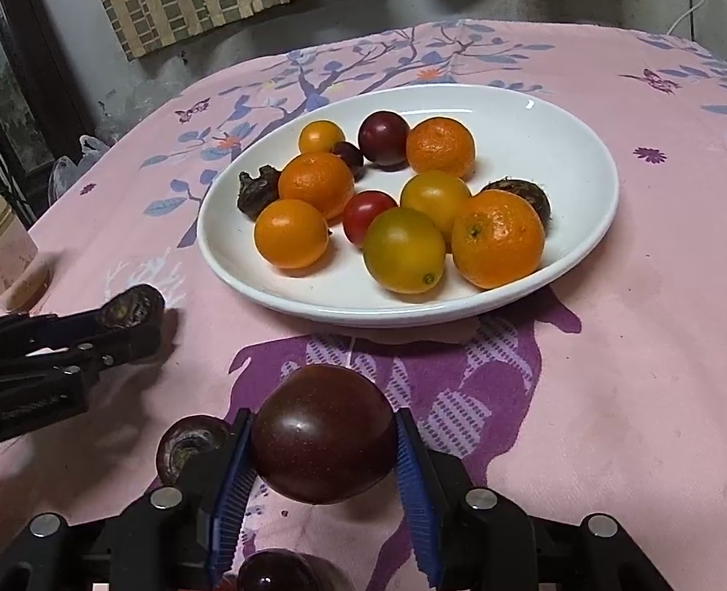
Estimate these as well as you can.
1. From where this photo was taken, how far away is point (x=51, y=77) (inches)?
approximately 42.6 inches
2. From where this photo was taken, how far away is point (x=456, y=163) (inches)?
approximately 9.6 inches
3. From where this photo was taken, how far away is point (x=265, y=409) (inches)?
approximately 4.4 inches
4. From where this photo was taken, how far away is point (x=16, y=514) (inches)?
approximately 6.0 inches
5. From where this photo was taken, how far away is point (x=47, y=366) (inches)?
approximately 5.5 inches
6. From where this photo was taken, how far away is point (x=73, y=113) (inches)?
approximately 48.6 inches
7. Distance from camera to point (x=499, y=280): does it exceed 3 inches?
yep
